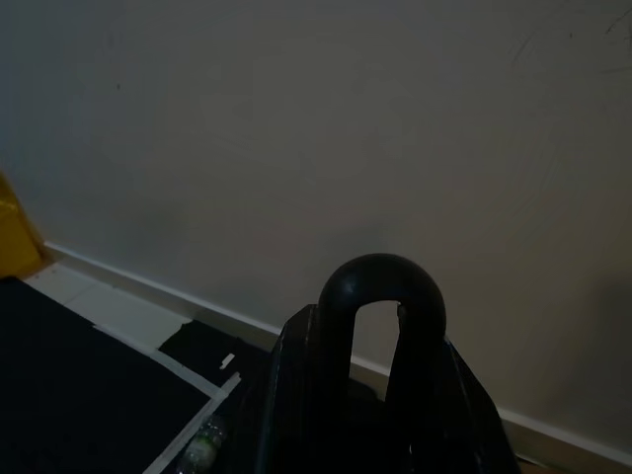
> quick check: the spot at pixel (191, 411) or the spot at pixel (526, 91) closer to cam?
The spot at pixel (526, 91)
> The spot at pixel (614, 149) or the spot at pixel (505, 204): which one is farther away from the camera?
The spot at pixel (505, 204)
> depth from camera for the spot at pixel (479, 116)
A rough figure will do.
50 centimeters
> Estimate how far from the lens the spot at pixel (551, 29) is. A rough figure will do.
41 centimeters
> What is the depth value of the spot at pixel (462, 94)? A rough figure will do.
49 centimeters
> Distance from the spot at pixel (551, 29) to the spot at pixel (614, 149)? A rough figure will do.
15 centimeters
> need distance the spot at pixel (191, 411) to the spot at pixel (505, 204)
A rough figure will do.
82 centimeters
